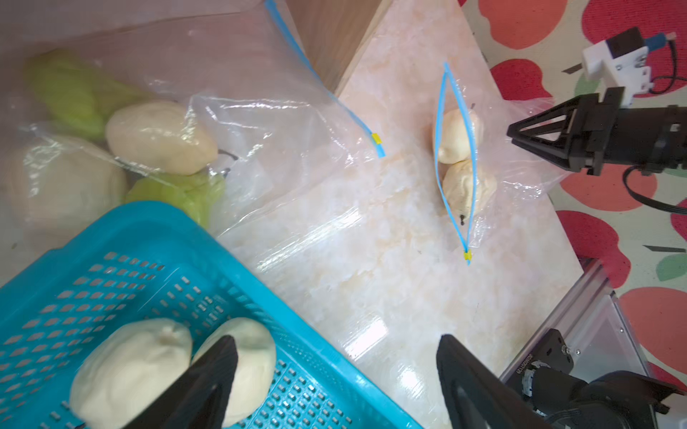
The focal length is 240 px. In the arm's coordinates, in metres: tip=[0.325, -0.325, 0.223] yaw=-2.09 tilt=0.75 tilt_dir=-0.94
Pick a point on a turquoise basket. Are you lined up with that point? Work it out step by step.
Turquoise basket: pixel (111, 238)
Spot straight below the gripper: (293, 305)
Gap right in the image: about -0.121 m
Gap up in the image: about 0.046 m
Image right, in the arm's axes = (cos(yaw), sin(yaw)) = (cos(-2.09), sin(-2.09)) = (-0.496, -0.868)
Image up, in the arm's axes = (-sin(yaw), cos(yaw)) = (0.868, -0.496)
Move = gap right * image right + gap up * image up = -0.121 * (-0.496, -0.868) + 0.046 * (0.868, -0.496) = (0.100, 0.082) m
Target = tip + move = (0.325, -0.325) + (0.100, 0.082) = (0.425, -0.243) m
Length of the move = sqrt(0.100^2 + 0.082^2) = 0.129 m
Lined up (within 0.02 m)? 0.129 >= 0.02, so no
